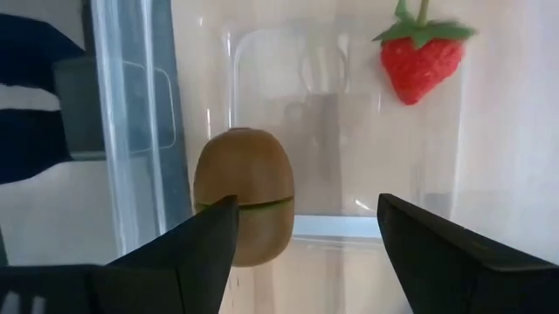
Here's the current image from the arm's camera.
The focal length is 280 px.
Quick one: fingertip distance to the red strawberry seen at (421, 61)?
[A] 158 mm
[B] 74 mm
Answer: B
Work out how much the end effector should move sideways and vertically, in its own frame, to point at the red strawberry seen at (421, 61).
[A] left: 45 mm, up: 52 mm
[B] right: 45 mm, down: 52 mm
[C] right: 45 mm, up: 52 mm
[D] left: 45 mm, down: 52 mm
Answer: C
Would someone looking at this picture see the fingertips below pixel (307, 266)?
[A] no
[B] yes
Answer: A
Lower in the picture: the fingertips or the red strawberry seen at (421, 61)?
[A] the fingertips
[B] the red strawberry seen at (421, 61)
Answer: A
